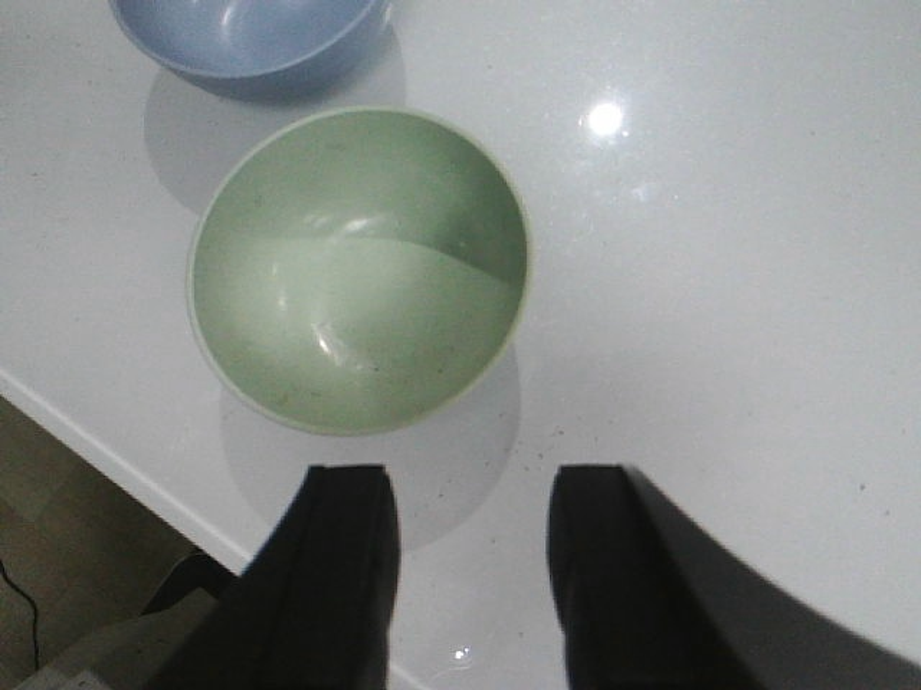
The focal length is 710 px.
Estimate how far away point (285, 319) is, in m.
0.30
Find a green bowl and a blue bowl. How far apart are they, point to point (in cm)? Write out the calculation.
Green bowl: pixel (360, 262), depth ≈ 31.7 cm
Blue bowl: pixel (241, 49), depth ≈ 37.6 cm
Gap in the image plane ≈ 13.7 cm
Depth gap = 37.6 − 31.7 = 5.9 cm
Straight-line distance = √(gap in the image plane² + depth gap²) = √(13.7² + 5.9²) = 14.9 cm
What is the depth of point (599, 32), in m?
0.36
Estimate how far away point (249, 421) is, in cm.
32.0
